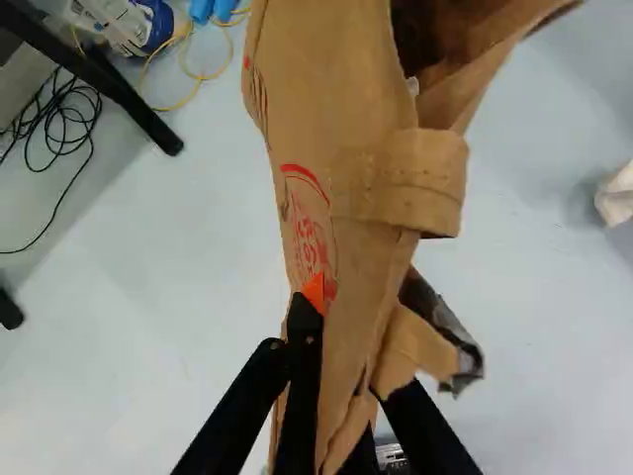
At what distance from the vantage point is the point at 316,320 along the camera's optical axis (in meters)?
0.14

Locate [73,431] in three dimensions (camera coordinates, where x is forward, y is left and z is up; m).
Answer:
(0.805, 0.908, -0.667)

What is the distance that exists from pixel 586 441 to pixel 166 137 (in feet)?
5.64

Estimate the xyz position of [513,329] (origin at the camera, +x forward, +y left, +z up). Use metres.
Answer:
(0.752, -0.606, -0.263)

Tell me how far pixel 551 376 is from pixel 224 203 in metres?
1.22

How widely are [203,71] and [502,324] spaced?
1.33 meters

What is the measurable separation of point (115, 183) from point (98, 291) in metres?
0.39

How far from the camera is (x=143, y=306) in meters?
0.81

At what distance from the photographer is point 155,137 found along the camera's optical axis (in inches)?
30.91

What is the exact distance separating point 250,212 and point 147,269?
411 millimetres

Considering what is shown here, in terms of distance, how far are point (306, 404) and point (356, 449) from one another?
0.03 m

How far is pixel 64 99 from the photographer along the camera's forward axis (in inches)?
33.62

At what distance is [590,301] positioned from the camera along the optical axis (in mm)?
740

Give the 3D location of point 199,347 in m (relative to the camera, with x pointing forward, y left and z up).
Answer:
(0.797, 0.426, -0.341)

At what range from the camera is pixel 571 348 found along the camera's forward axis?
29.10 inches

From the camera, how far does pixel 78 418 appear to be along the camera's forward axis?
80.6 cm

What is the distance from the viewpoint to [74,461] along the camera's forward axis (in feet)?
2.63

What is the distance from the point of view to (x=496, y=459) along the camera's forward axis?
2.437 feet
